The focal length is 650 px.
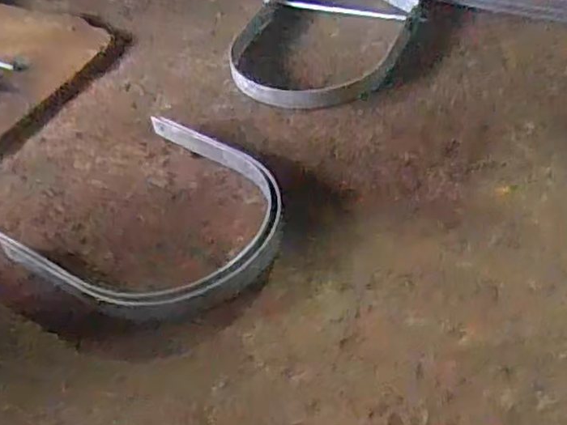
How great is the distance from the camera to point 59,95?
59.34 inches

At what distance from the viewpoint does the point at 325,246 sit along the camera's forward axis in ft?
3.617

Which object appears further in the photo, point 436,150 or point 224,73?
point 224,73

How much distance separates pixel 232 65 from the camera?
1.509 m

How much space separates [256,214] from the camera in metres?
1.149

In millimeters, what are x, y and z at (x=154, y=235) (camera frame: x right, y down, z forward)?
(-225, 41, 1150)

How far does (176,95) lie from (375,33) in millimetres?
485

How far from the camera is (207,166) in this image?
1.274 meters

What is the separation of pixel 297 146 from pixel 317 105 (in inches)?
6.11

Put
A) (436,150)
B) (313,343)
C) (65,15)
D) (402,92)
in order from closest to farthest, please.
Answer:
(313,343) → (436,150) → (402,92) → (65,15)

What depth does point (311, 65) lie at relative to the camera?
1.479m

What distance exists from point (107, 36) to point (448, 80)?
2.862 ft

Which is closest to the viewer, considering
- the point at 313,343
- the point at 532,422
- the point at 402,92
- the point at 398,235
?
the point at 532,422

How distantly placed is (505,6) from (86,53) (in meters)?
1.036

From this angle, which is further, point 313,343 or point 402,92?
point 402,92

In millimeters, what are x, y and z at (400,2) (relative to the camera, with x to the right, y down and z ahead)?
(291, -521, 1587)

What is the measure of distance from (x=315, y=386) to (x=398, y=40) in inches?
34.59

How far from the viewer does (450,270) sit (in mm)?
1038

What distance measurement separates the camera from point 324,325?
0.986 meters

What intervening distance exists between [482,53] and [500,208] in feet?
1.626

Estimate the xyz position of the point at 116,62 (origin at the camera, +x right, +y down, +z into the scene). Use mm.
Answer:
(-402, -362, 1585)

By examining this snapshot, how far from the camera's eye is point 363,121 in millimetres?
1328
